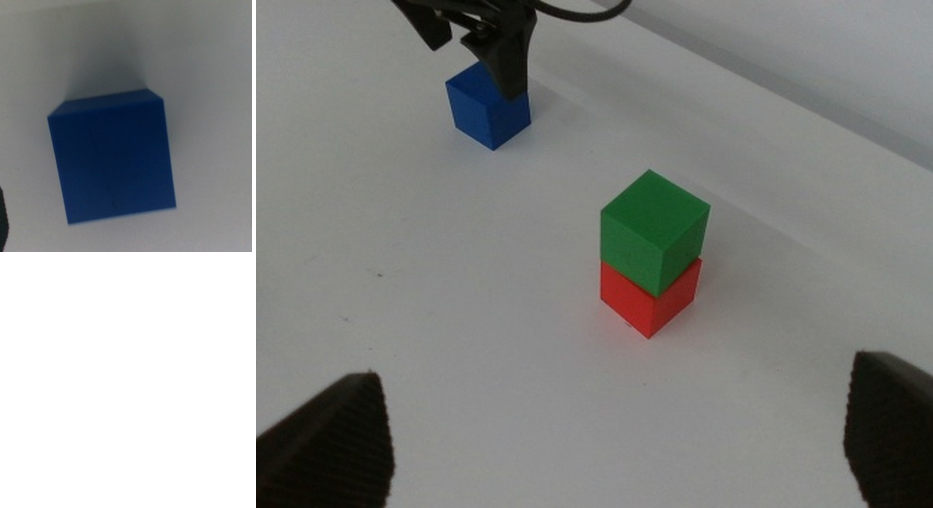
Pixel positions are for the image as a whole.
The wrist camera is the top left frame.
Only counting the approach direction, the blue cube at pixel (x=113, y=161) is forward of the fingertip plane by 2.2 cm.
Lining up the fingers on the blue cube at pixel (x=113, y=161) means moving them 0.6 cm left and 0.6 cm up.
